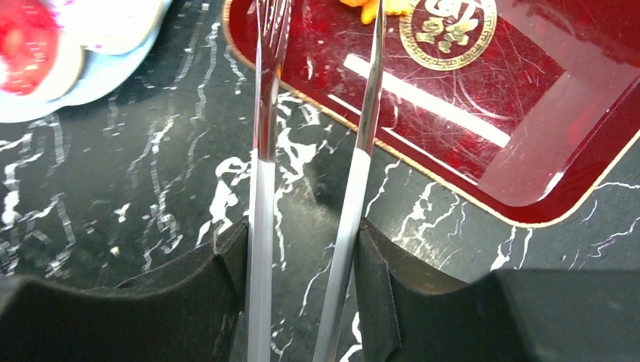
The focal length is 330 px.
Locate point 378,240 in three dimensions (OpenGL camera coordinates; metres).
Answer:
(0.019, -0.019, -0.109)

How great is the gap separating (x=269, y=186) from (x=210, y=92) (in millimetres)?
127

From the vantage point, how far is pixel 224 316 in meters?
0.093

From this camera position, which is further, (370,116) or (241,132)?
(241,132)

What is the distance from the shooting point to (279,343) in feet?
0.848

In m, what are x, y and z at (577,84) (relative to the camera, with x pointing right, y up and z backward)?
(0.152, 0.059, -0.191)

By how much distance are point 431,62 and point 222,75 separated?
0.450 feet

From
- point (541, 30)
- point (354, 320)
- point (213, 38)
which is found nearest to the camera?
point (541, 30)

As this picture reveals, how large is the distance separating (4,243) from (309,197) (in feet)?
0.889

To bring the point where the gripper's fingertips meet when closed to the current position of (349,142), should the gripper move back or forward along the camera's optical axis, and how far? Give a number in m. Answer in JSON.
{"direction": "forward", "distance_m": 0.070}

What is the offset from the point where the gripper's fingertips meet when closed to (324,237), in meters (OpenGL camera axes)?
(0.010, -0.020, -0.086)

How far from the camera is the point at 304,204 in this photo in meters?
0.233

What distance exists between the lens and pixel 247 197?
0.238 meters

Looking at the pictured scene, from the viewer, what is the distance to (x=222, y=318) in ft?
0.299

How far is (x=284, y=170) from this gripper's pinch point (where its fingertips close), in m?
0.087

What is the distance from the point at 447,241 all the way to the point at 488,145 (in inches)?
2.70

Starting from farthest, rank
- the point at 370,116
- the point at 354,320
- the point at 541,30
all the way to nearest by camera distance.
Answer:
the point at 354,320
the point at 541,30
the point at 370,116

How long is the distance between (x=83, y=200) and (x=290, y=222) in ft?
0.558

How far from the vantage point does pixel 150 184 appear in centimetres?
24.7

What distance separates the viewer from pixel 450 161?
0.210 m

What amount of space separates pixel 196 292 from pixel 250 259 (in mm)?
54

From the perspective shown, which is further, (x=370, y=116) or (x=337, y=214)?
(x=337, y=214)

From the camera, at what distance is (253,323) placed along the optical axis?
0.119 metres

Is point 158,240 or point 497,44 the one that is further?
point 158,240

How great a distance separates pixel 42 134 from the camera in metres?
0.252

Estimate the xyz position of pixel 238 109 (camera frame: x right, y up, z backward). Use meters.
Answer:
(-0.057, 0.052, -0.226)

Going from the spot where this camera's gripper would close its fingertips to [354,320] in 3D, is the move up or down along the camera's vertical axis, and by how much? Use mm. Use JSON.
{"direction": "down", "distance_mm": 85}
